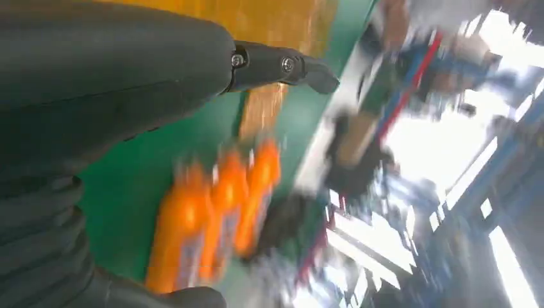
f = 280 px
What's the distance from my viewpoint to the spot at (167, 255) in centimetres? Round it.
Approx. 39 centimeters.

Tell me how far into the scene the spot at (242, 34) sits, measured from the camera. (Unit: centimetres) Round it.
Approx. 34 centimeters.

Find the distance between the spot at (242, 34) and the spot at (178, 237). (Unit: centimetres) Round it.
Approx. 28 centimeters.

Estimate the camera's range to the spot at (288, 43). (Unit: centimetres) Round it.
Approx. 44 centimeters.

